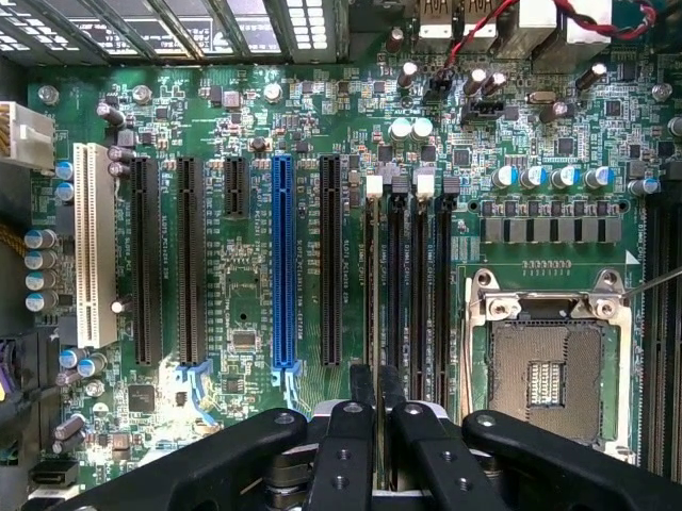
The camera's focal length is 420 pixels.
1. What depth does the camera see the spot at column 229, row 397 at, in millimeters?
Approx. 188 mm
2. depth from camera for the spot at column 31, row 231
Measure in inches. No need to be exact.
Approx. 7 in
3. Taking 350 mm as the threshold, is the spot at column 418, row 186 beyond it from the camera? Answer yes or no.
No
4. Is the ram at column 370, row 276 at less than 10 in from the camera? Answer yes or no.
Yes
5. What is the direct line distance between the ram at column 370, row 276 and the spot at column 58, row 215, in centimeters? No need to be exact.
Approx. 14 cm
